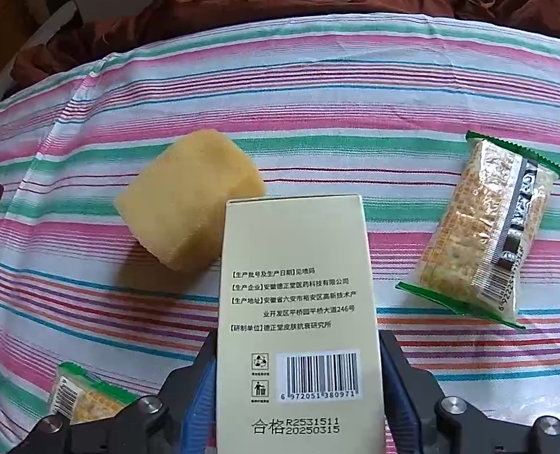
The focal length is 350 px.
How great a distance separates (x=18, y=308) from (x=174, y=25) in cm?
29.9

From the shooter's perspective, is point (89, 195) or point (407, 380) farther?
point (89, 195)

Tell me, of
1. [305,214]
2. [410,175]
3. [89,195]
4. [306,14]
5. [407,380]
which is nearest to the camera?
[407,380]

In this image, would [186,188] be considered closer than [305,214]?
No

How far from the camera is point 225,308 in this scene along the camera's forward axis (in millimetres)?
107

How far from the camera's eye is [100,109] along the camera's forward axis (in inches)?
10.67

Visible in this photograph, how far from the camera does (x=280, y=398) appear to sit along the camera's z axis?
0.09 m

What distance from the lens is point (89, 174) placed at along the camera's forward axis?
0.751ft

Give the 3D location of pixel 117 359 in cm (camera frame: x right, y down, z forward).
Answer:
(-8.6, 6.8, 15.7)

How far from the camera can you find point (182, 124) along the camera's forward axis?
231 millimetres

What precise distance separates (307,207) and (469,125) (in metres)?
0.14

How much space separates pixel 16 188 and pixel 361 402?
330mm

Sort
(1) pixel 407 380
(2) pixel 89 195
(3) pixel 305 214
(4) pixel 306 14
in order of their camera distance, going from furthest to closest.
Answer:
(4) pixel 306 14 > (2) pixel 89 195 > (3) pixel 305 214 > (1) pixel 407 380

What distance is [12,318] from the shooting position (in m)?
0.18

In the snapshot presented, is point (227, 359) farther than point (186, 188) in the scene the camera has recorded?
No

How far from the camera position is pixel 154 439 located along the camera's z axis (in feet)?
0.22

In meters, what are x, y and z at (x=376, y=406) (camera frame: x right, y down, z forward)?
(0.027, 0.051, 0.086)

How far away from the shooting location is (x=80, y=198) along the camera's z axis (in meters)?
0.22

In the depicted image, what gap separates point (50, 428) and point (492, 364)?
16.6 centimetres

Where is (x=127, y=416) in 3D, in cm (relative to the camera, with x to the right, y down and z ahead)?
(-3.9, 4.7, 7.1)

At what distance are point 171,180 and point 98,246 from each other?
0.08 meters

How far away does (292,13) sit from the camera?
285mm

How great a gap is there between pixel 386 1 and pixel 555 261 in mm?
303
